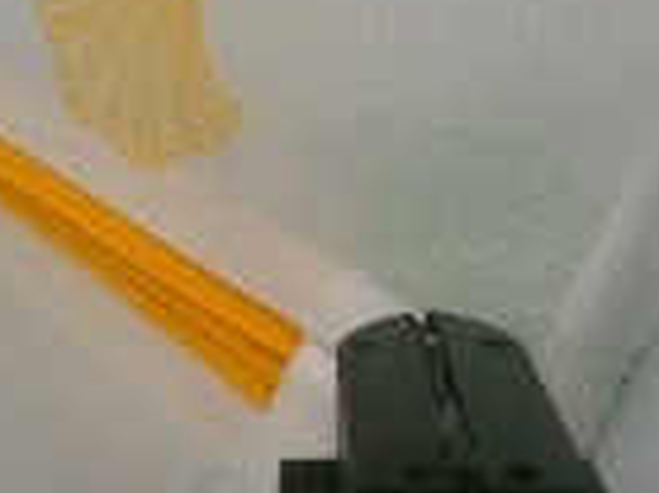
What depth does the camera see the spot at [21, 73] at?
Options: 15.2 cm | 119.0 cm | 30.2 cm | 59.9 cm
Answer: 15.2 cm
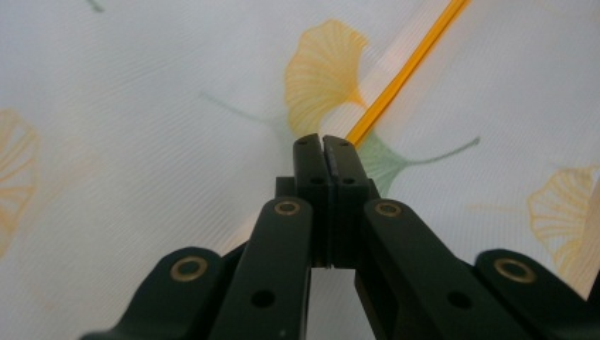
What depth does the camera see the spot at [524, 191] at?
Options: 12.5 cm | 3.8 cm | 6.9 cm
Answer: 12.5 cm
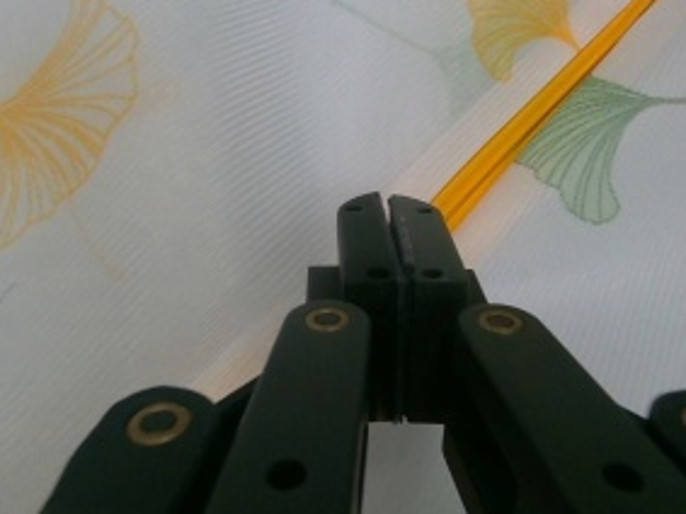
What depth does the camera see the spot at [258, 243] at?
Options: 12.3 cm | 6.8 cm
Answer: 12.3 cm
